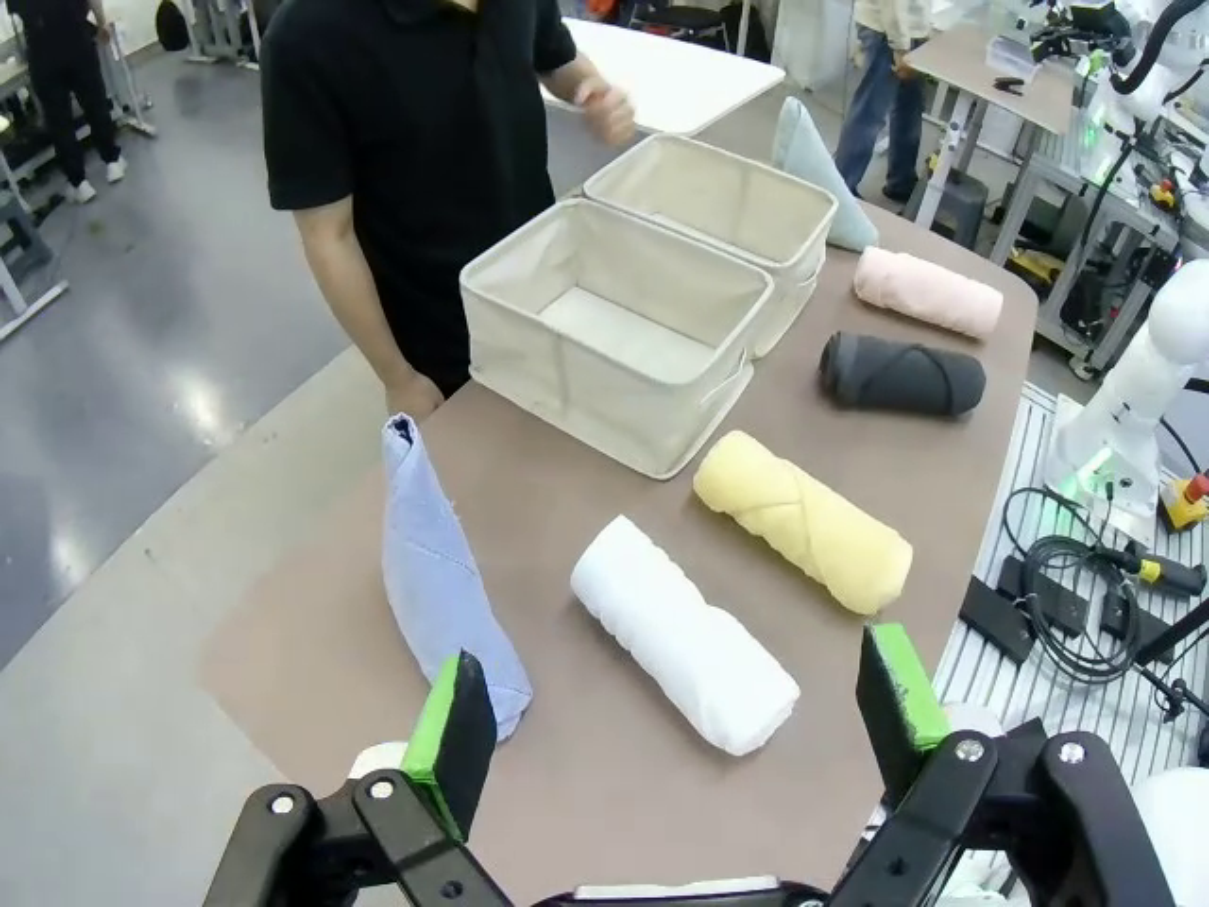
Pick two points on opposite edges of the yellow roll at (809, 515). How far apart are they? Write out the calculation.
Actual size ≈ 7.5 cm
Endpoints: (782, 553), (829, 489)
Size in pixels = √((829 - 782)² + (553 - 489)²) = 79 px
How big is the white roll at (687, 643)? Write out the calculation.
Actual size ≈ 21.5 cm
Endpoints: (592, 543), (771, 732)
Size in pixels = √((771 - 592)² + (732 - 543)²) = 260 px
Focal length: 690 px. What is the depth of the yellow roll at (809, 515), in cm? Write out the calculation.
Depth = focal length · actual size / size in pixels = 690 · 7.5 / 79 = 65.5 cm
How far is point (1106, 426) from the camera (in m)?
0.828
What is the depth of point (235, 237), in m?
2.519
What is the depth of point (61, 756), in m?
1.192
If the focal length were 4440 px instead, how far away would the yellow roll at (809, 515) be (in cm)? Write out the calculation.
Depth = focal length · actual size / size in pixels = 4440 · 7.5 / 79 = 421.5 cm
